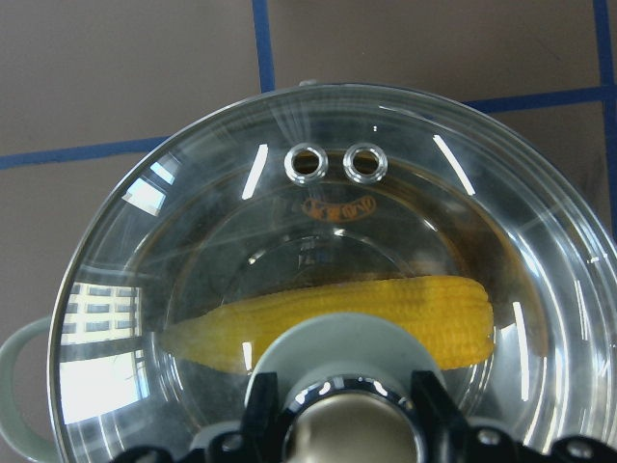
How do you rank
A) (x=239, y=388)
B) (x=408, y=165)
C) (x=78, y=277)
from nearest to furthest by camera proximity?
(x=78, y=277) < (x=408, y=165) < (x=239, y=388)

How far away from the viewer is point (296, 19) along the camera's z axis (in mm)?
314

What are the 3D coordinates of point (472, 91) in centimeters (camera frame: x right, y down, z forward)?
(11.2, -9.7, 31.4)

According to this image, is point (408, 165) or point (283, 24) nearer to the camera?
point (408, 165)

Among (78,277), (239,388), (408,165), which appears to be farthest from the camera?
(239,388)

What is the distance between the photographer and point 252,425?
11.8 centimetres

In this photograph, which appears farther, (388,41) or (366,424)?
(388,41)

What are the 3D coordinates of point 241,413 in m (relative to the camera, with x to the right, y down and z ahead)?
(-0.039, 0.100, 0.241)

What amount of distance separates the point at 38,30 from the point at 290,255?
250 mm

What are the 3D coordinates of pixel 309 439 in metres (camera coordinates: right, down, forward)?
(-0.001, 0.058, 0.123)

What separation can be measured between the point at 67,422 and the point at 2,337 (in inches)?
7.24

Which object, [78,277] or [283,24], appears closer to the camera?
[78,277]

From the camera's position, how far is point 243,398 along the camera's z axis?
0.239 m

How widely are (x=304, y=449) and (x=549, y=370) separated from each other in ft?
0.458

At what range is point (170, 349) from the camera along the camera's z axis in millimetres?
229

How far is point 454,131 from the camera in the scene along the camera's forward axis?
0.190 metres

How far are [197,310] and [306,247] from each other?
0.223 feet

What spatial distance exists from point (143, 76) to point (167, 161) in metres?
0.156

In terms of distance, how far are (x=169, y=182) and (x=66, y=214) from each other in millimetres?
165

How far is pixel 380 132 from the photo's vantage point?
0.200m

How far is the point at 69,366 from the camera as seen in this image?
0.618 ft

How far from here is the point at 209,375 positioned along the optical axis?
0.235 m

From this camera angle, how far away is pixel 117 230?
193 mm
